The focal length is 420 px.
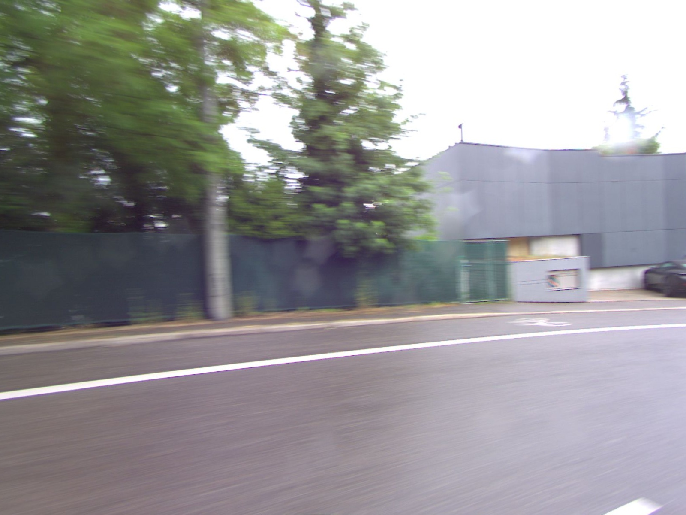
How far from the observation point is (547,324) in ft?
30.5

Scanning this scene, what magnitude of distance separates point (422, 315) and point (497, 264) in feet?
14.6

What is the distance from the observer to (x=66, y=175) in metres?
7.89

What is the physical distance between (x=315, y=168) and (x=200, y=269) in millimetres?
3472

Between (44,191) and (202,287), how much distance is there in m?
3.44

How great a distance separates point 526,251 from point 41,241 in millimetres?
15060

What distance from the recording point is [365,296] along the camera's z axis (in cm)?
1100

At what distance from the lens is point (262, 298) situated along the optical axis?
9.66 m

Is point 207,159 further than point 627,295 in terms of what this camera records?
No

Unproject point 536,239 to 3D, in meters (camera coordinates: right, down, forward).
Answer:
(8.20, -0.74, 18.42)

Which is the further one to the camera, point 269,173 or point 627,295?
point 627,295

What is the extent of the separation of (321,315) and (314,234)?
2016mm

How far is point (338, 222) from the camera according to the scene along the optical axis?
9597 millimetres

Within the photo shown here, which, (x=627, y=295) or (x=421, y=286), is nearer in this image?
(x=421, y=286)

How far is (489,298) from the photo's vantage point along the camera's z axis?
13.0 meters

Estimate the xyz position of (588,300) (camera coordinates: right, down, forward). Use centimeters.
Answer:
(745, 127, 1328)

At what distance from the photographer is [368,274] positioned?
36.0 feet

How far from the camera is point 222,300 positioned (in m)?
8.78

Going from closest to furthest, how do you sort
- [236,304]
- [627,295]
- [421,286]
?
[236,304] < [421,286] < [627,295]

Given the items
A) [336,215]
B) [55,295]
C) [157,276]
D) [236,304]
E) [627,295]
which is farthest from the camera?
[627,295]

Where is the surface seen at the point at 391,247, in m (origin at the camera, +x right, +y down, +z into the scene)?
(1.28, -0.25, 11.38)

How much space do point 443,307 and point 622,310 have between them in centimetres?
477

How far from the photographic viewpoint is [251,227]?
31.7ft
